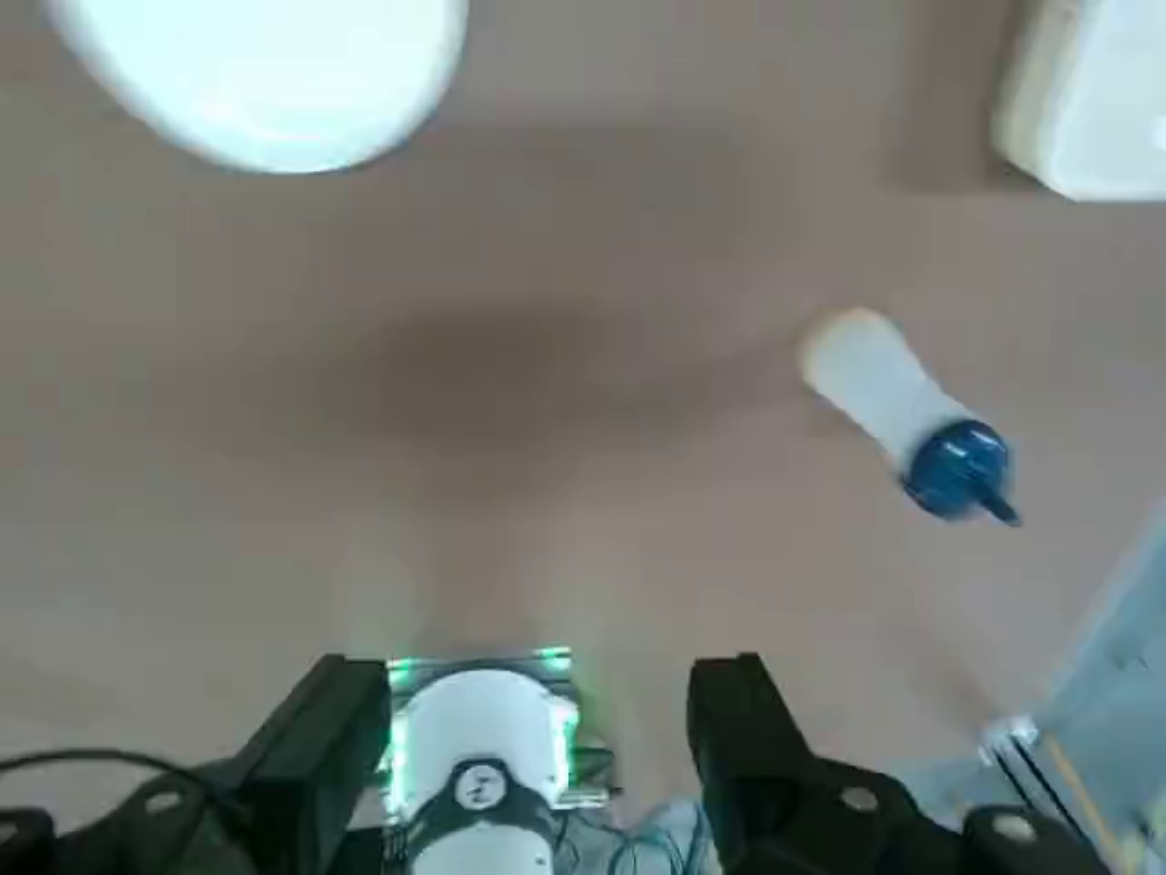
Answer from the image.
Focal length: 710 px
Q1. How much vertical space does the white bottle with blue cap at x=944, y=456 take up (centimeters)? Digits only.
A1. 17.2

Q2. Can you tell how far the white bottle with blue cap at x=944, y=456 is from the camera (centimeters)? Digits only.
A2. 38.9

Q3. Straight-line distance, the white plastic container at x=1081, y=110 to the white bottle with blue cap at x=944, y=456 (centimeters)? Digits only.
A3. 21.0

